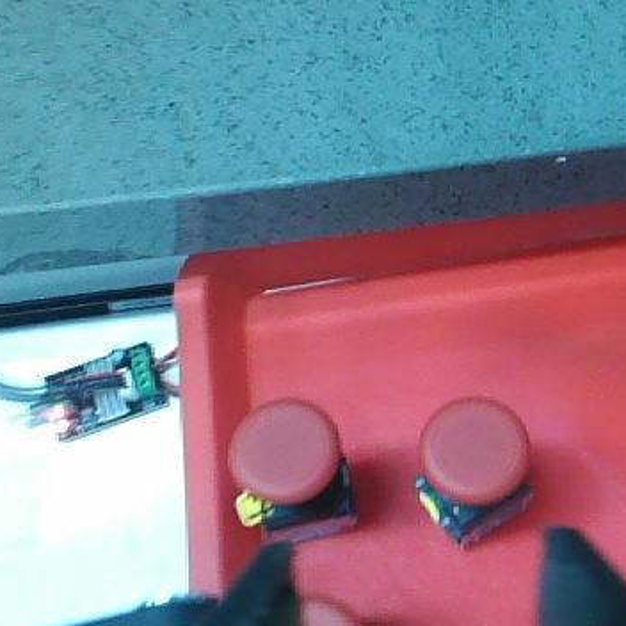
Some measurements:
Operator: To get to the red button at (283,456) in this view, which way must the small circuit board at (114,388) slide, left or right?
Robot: right
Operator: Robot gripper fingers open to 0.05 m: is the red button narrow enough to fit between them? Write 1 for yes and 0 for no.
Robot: 1
